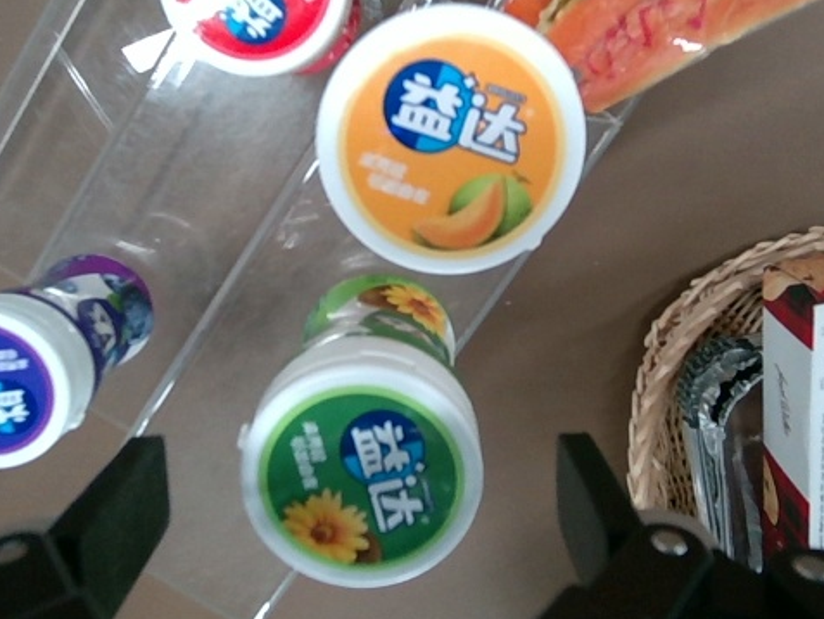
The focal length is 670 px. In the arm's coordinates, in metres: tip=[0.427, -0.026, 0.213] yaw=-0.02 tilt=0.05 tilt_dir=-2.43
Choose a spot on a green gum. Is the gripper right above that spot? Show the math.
Green gum: at (365, 478)
Where the gripper would land: (368, 440)
Offset right in the image ~ 0.000 m
Offset up in the image ~ -0.004 m
Image right, in the arm's axes = (cos(yaw), sin(yaw)) = (cos(-0.02), sin(-0.02)) = (1.000, -0.020)
Image up, in the arm's axes = (-sin(yaw), cos(yaw)) = (0.020, 1.000)
Move = offset right * image right + offset up * image up = 0.000 * (1.000, -0.020) + (-0.004) * (0.020, 1.000) = (0.000, -0.004) m
New position = tip + move = (0.427, -0.026) + (0.000, -0.004) = (0.427, -0.030) m
Distance to move = sqrt(0.000**2 + (-0.004)**2) = 0.004 m
Lined up (within 0.02 m)? 0.004 < 0.02, so yes
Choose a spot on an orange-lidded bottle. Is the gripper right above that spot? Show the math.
Orange-lidded bottle: at (450, 127)
Where the gripper would land: (368, 440)
Offset right in the image ~ 0.020 m
Offset up in the image ~ 0.072 m
Image right, in the arm's axes = (cos(yaw), sin(yaw)) = (cos(-0.02), sin(-0.02)) = (1.000, -0.020)
Image up, in the arm's axes = (-sin(yaw), cos(yaw)) = (0.020, 1.000)
Move = offset right * image right + offset up * image up = 0.020 * (1.000, -0.020) + 0.072 * (0.020, 1.000) = (0.021, 0.072) m
New position = tip + move = (0.427, -0.026) + (0.021, 0.072) = (0.448, 0.046) m
Distance to move = sqrt(0.021**2 + 0.072**2) = 0.075 m
Lined up (within 0.02 m)? 0.075 >= 0.02, so no
